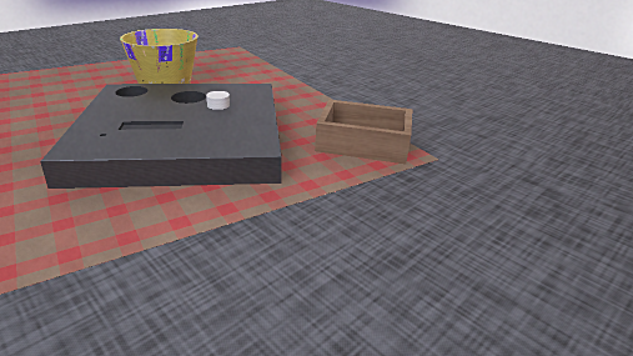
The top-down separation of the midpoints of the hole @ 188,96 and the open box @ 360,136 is 19 centimetres.
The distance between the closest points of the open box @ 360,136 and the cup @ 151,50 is 18 centimetres.
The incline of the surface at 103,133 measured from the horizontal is 0°.
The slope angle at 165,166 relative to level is 90°.
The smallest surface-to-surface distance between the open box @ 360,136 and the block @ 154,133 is 4 centimetres.
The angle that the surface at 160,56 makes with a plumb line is 13°.
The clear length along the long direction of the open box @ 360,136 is 7 centimetres.
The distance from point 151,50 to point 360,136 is 26 centimetres.
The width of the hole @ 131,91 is 3 centimetres.
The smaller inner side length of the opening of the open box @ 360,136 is 5 centimetres.
